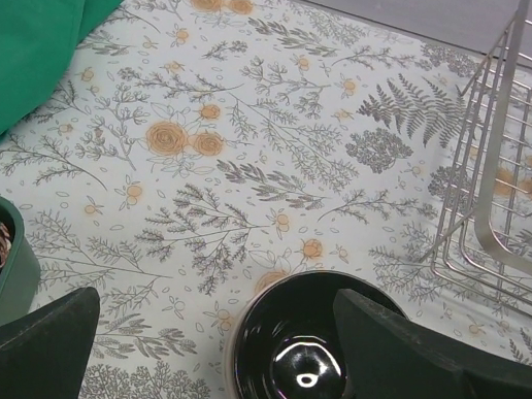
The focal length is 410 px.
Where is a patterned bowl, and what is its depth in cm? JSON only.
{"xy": [288, 385], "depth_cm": 26.8}
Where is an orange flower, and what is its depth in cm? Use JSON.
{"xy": [167, 137], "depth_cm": 39.3}
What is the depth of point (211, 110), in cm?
41.2
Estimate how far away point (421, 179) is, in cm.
41.8
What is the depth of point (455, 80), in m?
0.480
